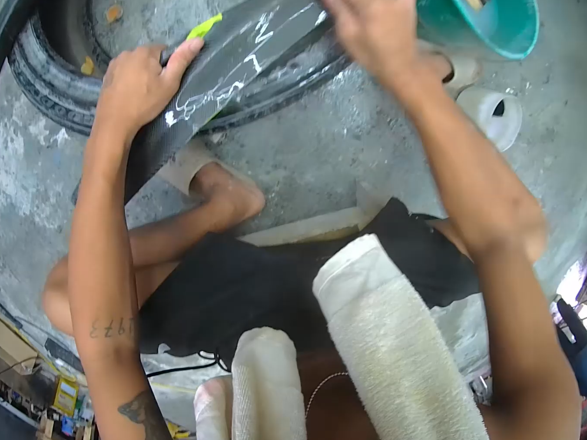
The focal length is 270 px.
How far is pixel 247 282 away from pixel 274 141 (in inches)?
13.40

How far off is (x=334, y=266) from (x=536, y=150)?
3.525ft

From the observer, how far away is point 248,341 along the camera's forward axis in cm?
23.3

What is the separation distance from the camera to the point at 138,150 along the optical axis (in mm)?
262

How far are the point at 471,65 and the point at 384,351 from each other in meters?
0.63

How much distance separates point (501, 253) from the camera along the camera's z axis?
0.21 m

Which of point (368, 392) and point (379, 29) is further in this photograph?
point (379, 29)

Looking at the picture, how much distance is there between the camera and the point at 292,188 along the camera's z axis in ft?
2.13

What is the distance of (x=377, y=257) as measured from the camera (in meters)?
0.26

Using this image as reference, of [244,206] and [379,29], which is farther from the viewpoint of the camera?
[244,206]

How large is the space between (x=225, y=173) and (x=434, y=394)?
504 mm

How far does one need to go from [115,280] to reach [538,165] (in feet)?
4.33

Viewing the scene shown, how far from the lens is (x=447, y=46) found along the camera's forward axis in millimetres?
391

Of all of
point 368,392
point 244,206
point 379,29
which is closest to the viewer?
point 368,392

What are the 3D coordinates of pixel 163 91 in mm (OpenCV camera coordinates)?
(-132, -132, 226)

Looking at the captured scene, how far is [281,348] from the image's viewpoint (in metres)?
0.23

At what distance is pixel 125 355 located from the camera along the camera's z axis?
200 millimetres

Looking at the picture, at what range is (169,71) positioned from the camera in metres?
0.22

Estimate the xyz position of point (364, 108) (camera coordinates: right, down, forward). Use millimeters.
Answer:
(166, -262, 575)

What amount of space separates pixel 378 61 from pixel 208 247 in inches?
14.20

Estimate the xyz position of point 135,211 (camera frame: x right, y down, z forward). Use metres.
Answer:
(-0.402, -0.025, 0.596)

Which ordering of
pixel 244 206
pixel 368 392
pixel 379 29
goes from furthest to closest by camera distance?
pixel 244 206 → pixel 379 29 → pixel 368 392
